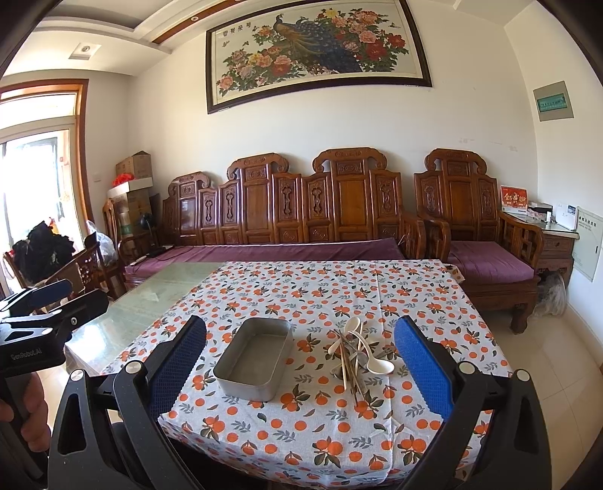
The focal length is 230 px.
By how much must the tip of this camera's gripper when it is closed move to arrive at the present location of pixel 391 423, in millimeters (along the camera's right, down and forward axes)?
(153, 248, 164)

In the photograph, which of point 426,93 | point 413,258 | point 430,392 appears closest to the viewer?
point 430,392

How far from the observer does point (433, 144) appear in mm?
1330

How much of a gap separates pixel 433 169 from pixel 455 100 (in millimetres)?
635

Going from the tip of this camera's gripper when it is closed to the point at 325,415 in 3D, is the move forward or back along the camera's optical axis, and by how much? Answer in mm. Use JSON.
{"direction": "forward", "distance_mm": 206}

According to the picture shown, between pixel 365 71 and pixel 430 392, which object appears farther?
pixel 365 71

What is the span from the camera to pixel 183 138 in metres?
1.770

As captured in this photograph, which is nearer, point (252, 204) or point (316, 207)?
point (316, 207)

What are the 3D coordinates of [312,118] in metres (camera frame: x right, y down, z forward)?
(0.091, -0.996, 1.490)

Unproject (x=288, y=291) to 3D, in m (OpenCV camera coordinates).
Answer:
(-0.038, 0.125, 0.783)

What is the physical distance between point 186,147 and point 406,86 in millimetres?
1918

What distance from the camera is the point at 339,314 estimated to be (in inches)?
24.52

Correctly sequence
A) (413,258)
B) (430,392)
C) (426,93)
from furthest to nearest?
(426,93) → (413,258) → (430,392)

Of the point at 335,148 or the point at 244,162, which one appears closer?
the point at 335,148

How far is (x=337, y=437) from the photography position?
0.941 feet

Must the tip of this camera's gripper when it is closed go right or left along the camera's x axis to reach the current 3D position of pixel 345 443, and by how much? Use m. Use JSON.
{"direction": "right", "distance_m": 0.070}

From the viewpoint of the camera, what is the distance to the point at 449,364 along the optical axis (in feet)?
0.229

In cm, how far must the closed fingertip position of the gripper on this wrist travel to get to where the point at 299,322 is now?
50.6

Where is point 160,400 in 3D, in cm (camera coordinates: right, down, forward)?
(-5.3, 5.6, 6.4)

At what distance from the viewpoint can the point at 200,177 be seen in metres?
1.819

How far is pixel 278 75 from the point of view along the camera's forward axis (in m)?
1.396

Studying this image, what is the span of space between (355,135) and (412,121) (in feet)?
1.477

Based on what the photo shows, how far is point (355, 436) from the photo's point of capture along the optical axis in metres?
0.283

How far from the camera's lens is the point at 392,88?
4.132 feet

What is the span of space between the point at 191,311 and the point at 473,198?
5.890ft

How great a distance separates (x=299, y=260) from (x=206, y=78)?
5.902 ft

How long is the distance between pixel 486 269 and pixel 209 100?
232.4 cm
